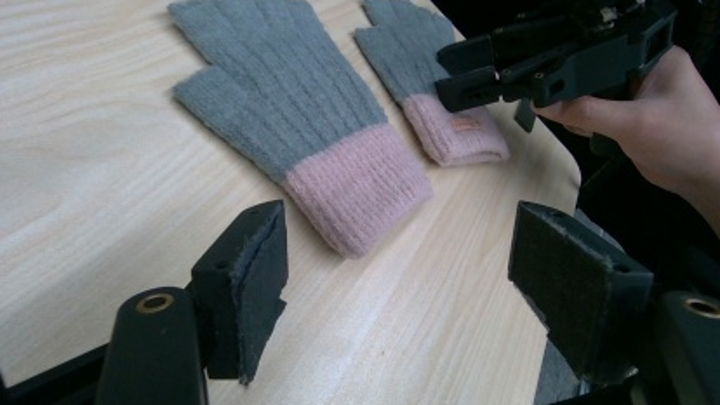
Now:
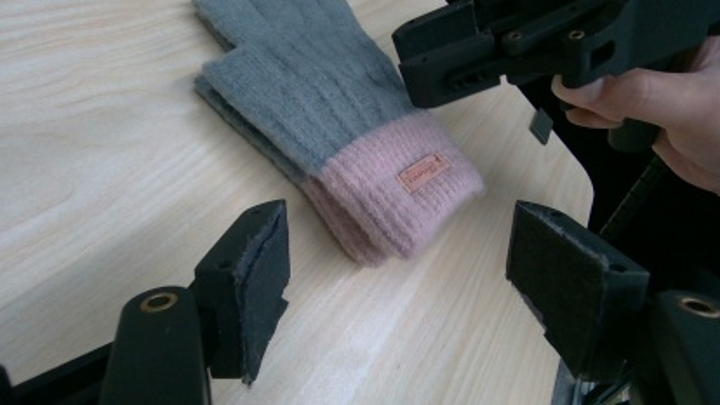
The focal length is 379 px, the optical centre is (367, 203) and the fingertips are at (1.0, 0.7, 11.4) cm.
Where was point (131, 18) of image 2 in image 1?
[109, 32]
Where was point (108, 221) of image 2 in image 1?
[95, 227]
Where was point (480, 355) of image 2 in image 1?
[465, 340]
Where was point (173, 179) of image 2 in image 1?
[156, 185]
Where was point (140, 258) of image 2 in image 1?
[126, 260]
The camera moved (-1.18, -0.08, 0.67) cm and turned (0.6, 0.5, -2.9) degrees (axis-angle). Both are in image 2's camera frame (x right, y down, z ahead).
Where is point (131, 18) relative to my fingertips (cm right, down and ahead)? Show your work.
In image 1: (109, 32)
Lens distortion: small
Without the rotation = (109, 32) rotated by (-0.6, -0.5, 2.9) degrees = (114, 23)
Parallax in x = 114 - 131 = -17 px
Pixels from centre = 114 - 367 = -253 px
Depth = (focal length · move right - pixels from centre · move ahead) / parallax = (379 · (-1.18) - (-253) · 0.67) / (-17) = (-447.22 - (-169.51)) / (-17) = -277.71 / (-17) = 16.3 cm
Right of the camera ≈ -10.3 cm
Down from the camera ≈ -8.1 cm
Offset = (right, down, depth) - fingertips = (-10.3, -8.1, 16.3) - (1.0, 0.7, 11.4) = (-11.3, -8.8, 4.9) cm
Between the fingers? no
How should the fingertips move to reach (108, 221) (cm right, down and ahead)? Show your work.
In image 1: (95, 227)
Lens distortion: small
Without the rotation = (95, 227) rotated by (-0.6, -0.5, 2.9) degrees = (89, 217)
Parallax in x = 89 - 108 = -19 px
Pixels from centre = 89 - 367 = -278 px
Depth = (focal length · move right - pixels from centre · move ahead) / parallax = (379 · (-1.18) - (-278) · 0.67) / (-19) = (-447.22 - (-186.26)) / (-19) = -260.96 / (-19) = 13.7 cm
Right of the camera = (x - centre x) · depth / focal length = (108 - 367) · 13.7 / 379 = -9.4 cm
Down from the camera = (y - centre y) · depth / focal length = (221 - 203) · 13.7 / 379 = 0.7 cm
Offset = (right, down, depth) - fingertips = (-9.4, 0.7, 13.7) - (1.0, 0.7, 11.4) = (-10.4, 0.0, 2.3) cm
Between the fingers? no
